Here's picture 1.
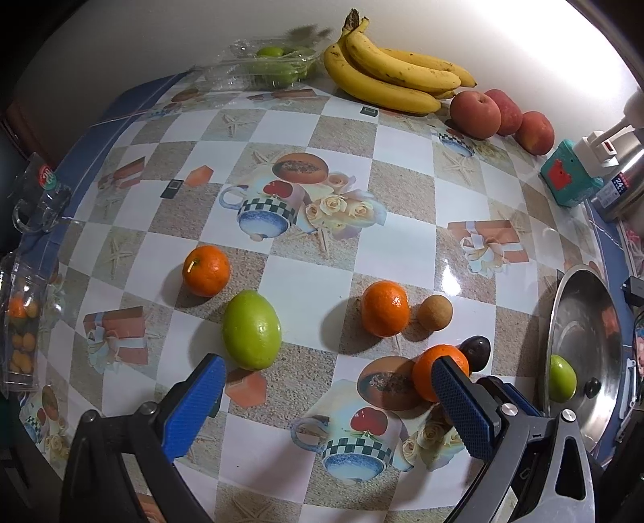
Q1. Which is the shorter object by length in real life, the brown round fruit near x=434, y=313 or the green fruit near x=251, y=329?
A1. the brown round fruit

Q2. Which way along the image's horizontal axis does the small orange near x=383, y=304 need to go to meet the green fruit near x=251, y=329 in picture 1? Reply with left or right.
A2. left

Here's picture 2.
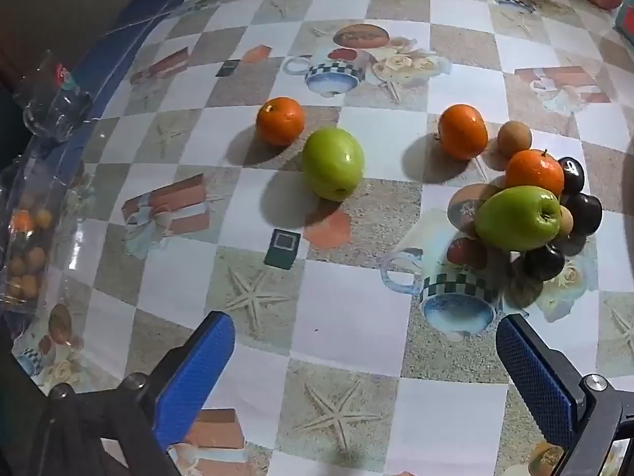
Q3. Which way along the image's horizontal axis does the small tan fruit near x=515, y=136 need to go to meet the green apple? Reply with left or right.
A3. left

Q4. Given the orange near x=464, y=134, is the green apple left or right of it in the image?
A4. left

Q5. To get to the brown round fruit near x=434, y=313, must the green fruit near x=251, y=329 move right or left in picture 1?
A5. right

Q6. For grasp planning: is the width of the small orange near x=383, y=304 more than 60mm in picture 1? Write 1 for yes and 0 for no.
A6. 0

